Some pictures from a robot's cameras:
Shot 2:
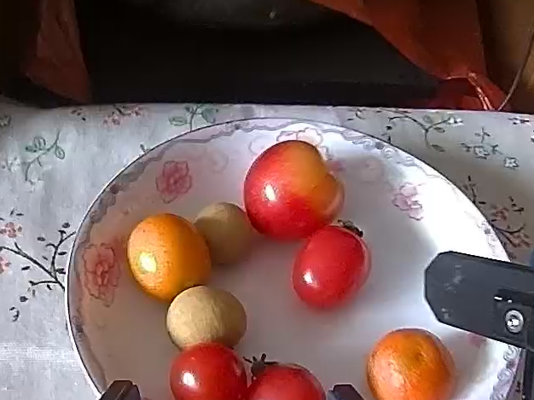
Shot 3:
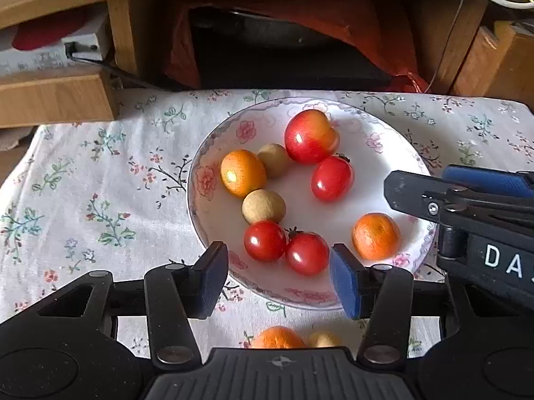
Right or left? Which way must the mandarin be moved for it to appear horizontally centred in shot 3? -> left
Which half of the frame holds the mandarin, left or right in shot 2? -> right
